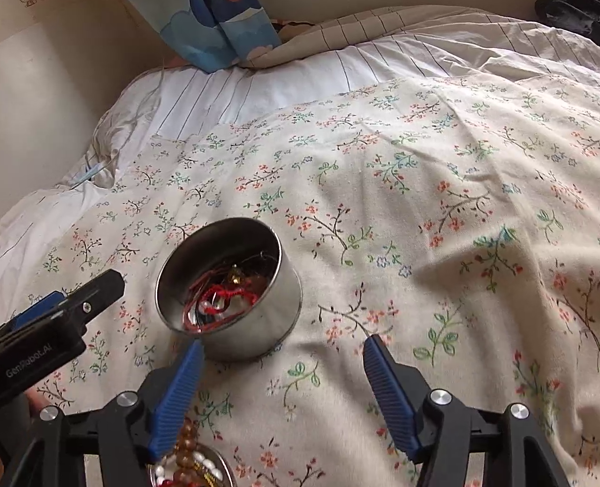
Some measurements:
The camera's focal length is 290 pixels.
Could you check which is nearer to the camera, the surface at (176, 198) or the surface at (300, 228)? Answer: The surface at (300, 228).
What is the direct line distance between the surface at (300, 228) and the surface at (430, 382)? Roughly is fine. Say it as you would aloud. Answer: Six inches.
Depth of the surface at (210, 368) from the viewer? Roughly is fine. Say it as you would aloud. Answer: Seven inches.
When you look at this picture and think about how far things are from the camera, which would you say is nearer, the surface at (409, 237) or the surface at (430, 382)? Answer: The surface at (430, 382).
camera to the surface at (183, 41) distance pls
Roughly is fine. Say it as you would aloud. Answer: Twenty-six inches.
Estimate how far from the lens the surface at (115, 318) is. Roughly is fine. Say it as you would aloud. Answer: Ten inches.
I want to know how far the surface at (210, 368) is from the surface at (183, 41). Roughly is fine. Say it as you would aloud. Answer: Thirty-five inches.
